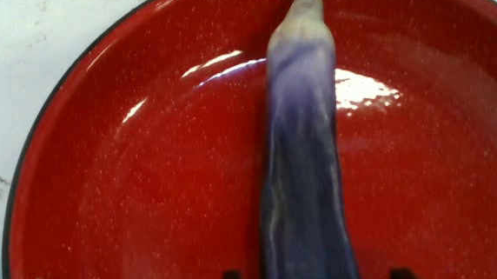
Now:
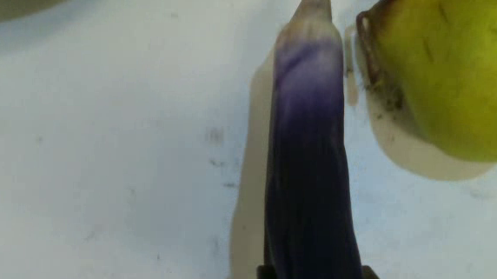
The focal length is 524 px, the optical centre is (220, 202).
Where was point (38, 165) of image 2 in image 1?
out of view
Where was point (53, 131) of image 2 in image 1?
out of view
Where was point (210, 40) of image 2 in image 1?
out of view
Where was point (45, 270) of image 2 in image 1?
out of view
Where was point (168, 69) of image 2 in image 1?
out of view
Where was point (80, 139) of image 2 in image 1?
out of view
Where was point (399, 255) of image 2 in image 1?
out of view
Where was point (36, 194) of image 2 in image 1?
out of view
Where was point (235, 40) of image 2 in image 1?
out of view
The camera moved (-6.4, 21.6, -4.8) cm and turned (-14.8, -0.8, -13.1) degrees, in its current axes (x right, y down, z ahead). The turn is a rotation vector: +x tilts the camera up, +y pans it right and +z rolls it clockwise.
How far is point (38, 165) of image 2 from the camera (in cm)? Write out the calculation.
Same point in image 1: out of view, so can't triangulate
Estimated depth: about 26.2 cm
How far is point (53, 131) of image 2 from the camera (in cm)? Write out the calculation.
Same point in image 1: out of view, so can't triangulate
Estimated depth: about 26.3 cm
